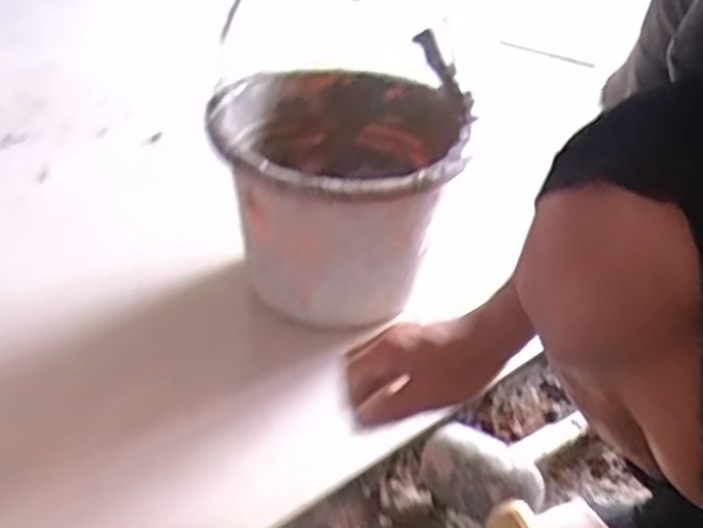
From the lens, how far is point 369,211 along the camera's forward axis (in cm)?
61.8

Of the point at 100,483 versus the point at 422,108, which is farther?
the point at 422,108

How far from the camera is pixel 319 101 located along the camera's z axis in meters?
0.825

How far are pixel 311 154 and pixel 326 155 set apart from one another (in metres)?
0.017

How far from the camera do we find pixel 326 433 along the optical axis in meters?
0.629

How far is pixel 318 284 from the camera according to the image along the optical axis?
0.697 meters

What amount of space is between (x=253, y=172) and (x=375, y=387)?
8.72 inches

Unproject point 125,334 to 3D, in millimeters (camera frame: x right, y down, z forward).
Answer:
(-231, 72, 760)

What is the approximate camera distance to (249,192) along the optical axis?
65.9 cm

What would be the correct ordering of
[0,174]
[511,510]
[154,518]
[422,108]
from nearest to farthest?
[511,510] < [154,518] < [422,108] < [0,174]

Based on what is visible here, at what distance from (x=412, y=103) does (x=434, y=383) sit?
0.400 metres

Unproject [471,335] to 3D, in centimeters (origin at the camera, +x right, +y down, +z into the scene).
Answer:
(8.3, 4.9, 51.2)

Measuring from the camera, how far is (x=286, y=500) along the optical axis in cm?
56.8

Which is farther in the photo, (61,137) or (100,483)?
(61,137)

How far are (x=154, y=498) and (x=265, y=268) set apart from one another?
24.4 cm

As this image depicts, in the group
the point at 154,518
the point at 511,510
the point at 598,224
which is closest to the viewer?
the point at 598,224

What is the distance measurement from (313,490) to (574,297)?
35.0cm

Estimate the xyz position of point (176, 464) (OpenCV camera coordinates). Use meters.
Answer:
(-0.142, 0.162, 0.604)

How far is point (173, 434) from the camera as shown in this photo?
0.628m

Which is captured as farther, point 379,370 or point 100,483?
point 100,483

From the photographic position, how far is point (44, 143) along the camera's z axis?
1065mm

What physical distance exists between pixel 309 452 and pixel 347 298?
15.0cm

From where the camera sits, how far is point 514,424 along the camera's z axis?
68.2 cm
